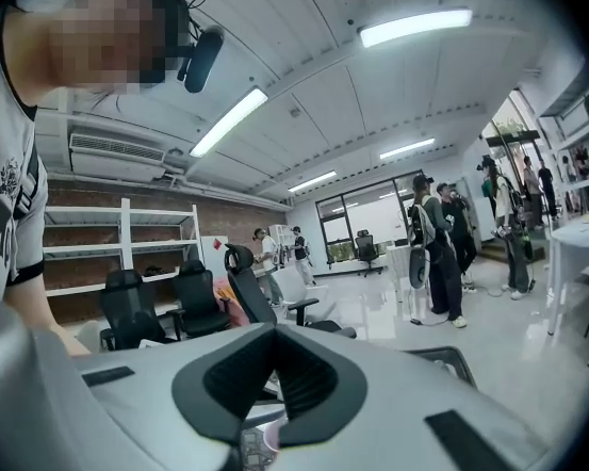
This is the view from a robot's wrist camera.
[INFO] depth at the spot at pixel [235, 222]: 122.8 in.
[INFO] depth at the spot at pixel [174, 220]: 72.9 in.
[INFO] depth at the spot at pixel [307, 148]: 101.7 in.
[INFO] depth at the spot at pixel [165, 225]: 74.9 in.
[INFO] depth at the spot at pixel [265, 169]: 116.9 in.
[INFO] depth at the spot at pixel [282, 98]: 58.5 in.
